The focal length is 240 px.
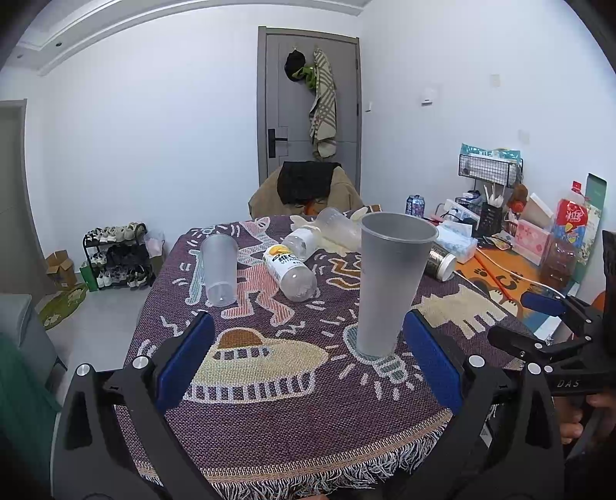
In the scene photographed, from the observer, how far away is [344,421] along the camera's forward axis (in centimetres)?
20.9

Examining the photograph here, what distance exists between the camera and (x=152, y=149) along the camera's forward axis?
145.1cm

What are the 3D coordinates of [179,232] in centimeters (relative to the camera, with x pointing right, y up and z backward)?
(-109.2, 11.4, -179.2)

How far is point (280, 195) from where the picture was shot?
123.2cm

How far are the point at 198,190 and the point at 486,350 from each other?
195.4 centimetres

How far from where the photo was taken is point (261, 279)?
0.49m

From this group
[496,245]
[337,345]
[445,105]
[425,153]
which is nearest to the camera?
[337,345]

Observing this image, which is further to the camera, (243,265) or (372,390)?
(243,265)

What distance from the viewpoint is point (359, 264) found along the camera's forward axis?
537 mm

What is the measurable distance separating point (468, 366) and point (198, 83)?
2.05 metres

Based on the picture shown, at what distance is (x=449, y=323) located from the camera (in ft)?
1.11

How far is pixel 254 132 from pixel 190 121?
0.52 metres

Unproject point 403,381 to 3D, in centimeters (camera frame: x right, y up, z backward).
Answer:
(12.3, -17.5, -25.3)

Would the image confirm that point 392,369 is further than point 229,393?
Yes

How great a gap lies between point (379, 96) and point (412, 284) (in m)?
1.81

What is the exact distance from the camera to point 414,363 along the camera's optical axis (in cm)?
27.8

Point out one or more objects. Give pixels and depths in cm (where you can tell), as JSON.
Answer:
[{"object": "tall grey frosted cup", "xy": [389, 284], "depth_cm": 23.4}, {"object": "patterned cloth", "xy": [292, 419], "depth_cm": 21.3}, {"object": "bottle", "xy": [289, 269], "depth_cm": 40.8}, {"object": "clear cup", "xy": [219, 269]}]

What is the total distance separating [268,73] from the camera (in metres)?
1.49
